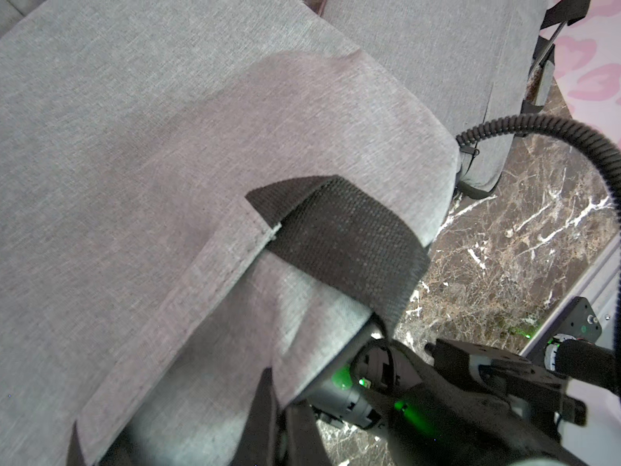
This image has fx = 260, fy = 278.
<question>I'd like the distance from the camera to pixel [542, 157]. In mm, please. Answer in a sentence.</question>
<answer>Pixel [542, 157] lies at roughly 458 mm from the camera.</answer>
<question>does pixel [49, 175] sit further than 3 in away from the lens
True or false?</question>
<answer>true</answer>
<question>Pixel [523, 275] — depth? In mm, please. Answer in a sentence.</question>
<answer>From where the picture was taken, pixel [523, 275] is about 436 mm away.</answer>
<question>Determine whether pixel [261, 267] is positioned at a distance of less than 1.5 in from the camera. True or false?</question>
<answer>false</answer>
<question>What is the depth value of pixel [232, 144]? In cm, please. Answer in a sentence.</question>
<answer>In this image, the depth of pixel [232, 144] is roughly 12.8 cm.</answer>
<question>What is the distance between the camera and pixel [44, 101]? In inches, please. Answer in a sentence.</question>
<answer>Relative to the camera, pixel [44, 101] sits at a depth of 5.8 in.</answer>
